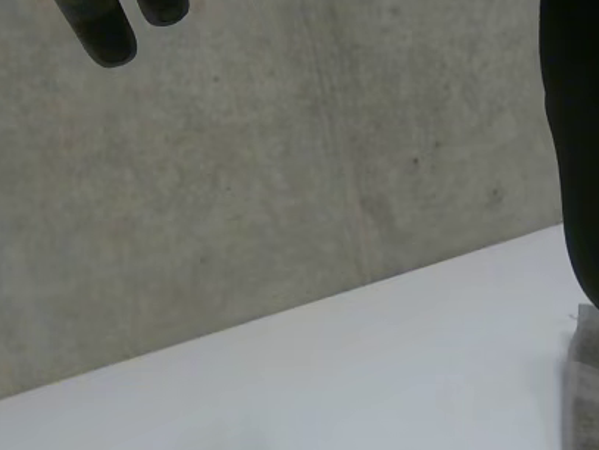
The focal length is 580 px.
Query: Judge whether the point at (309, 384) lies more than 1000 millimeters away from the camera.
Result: no
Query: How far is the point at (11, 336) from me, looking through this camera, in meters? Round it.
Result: The camera is 0.73 meters from the point at (11, 336).
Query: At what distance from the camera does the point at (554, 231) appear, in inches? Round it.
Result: Maybe 32 inches.
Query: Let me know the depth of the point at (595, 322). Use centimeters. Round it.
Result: The point at (595, 322) sits about 51 centimeters away.
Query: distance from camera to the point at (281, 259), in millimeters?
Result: The point at (281, 259) sits about 777 millimeters away.
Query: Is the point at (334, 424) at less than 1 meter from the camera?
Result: yes
